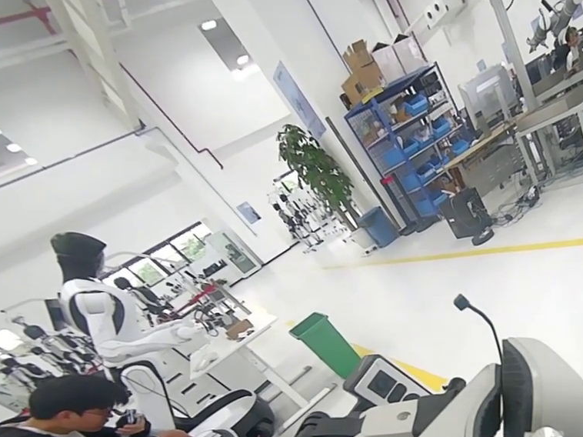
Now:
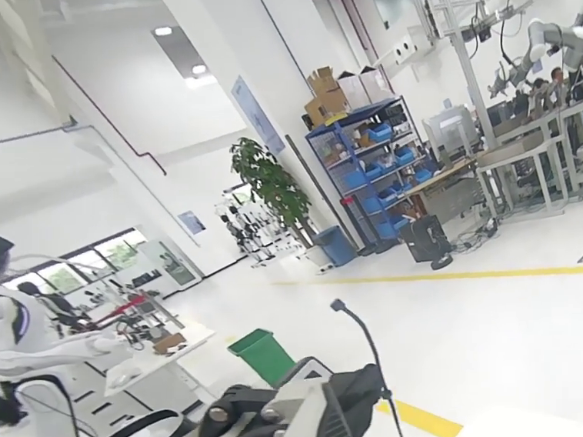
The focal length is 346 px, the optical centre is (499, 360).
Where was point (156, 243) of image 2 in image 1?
[220, 235]
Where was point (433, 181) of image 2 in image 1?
[471, 151]
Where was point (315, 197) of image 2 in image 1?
[357, 179]
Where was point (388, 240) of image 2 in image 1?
[428, 217]
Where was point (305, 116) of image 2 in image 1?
[343, 96]
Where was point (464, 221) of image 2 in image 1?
[503, 192]
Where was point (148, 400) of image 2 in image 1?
[226, 381]
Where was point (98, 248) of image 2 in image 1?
[173, 243]
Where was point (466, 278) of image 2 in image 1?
[509, 252]
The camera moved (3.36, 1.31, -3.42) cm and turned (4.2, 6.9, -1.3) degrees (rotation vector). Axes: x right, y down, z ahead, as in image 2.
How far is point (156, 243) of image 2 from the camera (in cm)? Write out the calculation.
In image 1: (220, 235)
Lens distortion: small
Without the rotation = (220, 235) rotated by (-4.2, -6.9, 1.3) degrees = (155, 243)
Disparity in x = 155 - 156 = -1 px, too small to triangulate
Estimated depth ≈ 526.4 cm
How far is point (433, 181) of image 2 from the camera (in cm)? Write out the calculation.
In image 1: (471, 151)
Lens distortion: small
Without the rotation = (471, 151) rotated by (-4.2, -6.9, 1.3) degrees = (435, 180)
Disparity in x = 435 - 433 = 2 px, too small to triangulate
Estimated depth ≈ 386.0 cm
